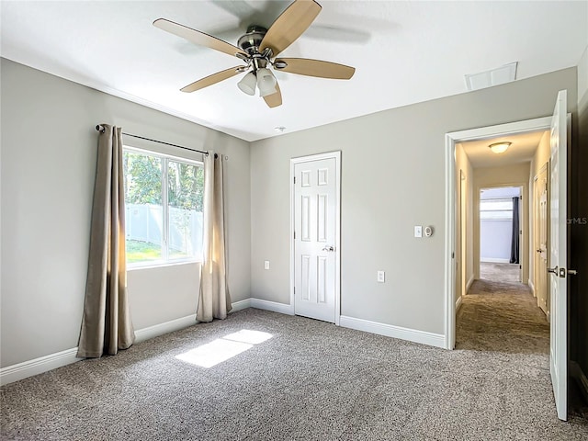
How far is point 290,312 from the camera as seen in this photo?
4332 millimetres

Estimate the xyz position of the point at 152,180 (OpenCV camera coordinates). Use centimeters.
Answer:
(-162, -46, 351)

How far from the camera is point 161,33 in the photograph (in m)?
2.12

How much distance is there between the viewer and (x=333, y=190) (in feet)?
12.9

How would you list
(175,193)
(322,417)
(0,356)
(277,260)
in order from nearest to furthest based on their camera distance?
1. (322,417)
2. (0,356)
3. (175,193)
4. (277,260)

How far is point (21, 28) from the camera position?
6.75ft

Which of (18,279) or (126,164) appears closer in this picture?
(18,279)

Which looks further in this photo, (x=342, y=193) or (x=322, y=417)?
(x=342, y=193)

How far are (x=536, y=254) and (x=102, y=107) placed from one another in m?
6.92

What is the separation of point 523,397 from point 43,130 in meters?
4.34

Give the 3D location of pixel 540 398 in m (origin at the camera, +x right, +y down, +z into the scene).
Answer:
(1.78, 1.28, 2.22)

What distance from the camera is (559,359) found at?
201 centimetres

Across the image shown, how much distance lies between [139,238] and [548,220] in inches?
197

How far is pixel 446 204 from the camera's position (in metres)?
3.12

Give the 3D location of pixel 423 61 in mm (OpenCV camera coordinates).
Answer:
(1021, -1261, 2434)

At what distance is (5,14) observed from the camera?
6.27 feet

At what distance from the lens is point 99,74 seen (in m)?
2.68

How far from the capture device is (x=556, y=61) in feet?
7.97

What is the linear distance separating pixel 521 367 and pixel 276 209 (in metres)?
3.24

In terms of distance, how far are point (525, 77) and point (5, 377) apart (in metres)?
4.94

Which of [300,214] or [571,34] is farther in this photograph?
[300,214]

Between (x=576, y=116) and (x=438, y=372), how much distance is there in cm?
241

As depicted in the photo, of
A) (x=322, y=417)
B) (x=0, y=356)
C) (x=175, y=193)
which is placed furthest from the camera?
(x=175, y=193)
